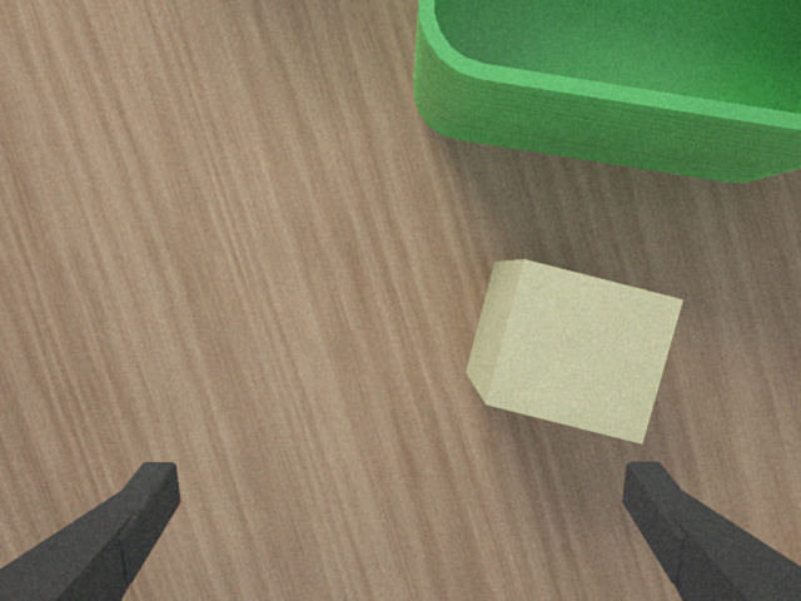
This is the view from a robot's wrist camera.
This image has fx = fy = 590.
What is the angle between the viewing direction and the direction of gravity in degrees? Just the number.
3
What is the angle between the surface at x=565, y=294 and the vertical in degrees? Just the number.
90
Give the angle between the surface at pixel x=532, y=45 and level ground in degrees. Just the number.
0
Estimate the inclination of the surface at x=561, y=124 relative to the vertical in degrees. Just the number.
0
